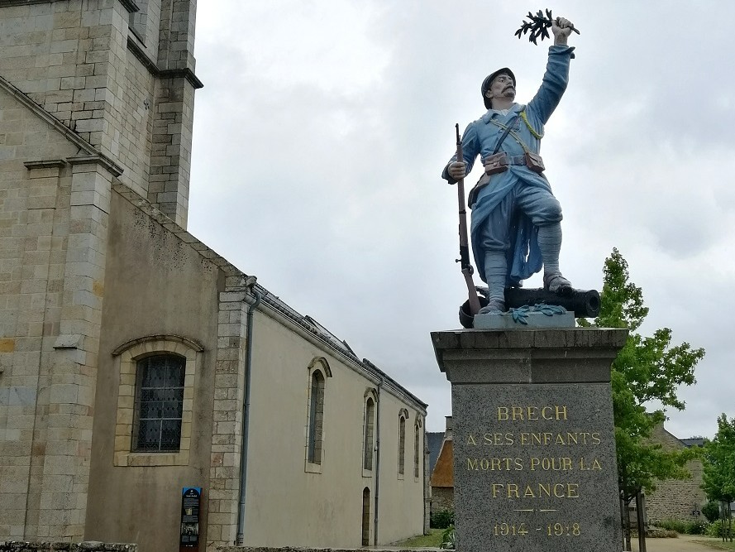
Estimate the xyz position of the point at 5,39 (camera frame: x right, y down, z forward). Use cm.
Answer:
(-785, -513, 1717)

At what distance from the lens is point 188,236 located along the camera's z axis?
15.2 m

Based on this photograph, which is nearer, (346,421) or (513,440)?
(513,440)

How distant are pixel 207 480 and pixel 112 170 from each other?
21.2 feet

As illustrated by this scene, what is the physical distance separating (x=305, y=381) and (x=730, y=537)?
22461 mm

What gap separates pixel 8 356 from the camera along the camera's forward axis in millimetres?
14851

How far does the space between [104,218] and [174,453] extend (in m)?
4.84

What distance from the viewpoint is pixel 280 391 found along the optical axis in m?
17.1

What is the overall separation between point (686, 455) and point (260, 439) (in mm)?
11815

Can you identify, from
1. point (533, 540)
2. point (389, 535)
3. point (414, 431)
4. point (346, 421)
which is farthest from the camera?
point (414, 431)

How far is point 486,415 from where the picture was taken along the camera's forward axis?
22.3 feet

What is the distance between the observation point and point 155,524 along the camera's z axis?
14.1 metres

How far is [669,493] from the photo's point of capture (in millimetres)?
45269

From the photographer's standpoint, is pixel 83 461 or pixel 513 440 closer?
pixel 513 440

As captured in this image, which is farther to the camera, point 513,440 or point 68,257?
point 68,257

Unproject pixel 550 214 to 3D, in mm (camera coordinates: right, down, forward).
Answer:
(1720, -576, 7408)

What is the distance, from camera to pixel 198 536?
45.6ft

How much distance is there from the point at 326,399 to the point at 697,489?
3412 centimetres

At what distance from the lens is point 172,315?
15046 mm

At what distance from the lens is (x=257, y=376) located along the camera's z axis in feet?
51.2

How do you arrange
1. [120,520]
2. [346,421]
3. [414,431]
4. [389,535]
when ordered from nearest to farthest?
[120,520] < [346,421] < [389,535] < [414,431]

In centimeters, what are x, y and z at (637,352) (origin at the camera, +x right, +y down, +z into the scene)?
(700, 197, 2035)

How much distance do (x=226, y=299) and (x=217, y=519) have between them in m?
3.97
